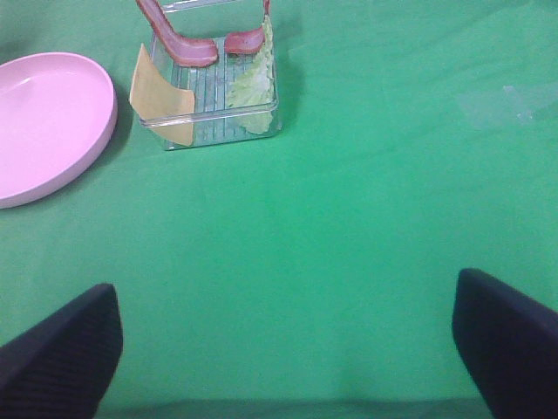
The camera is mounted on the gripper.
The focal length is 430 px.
Could you estimate how far point (462, 167) is from the camera? Use cm. Digits only. Answer: 38.7
From the camera, how far is point (91, 51)? Use cm. Digits only. Answer: 55.7
Depth to point (462, 179), please. Use cm. Digits only. Answer: 38.0
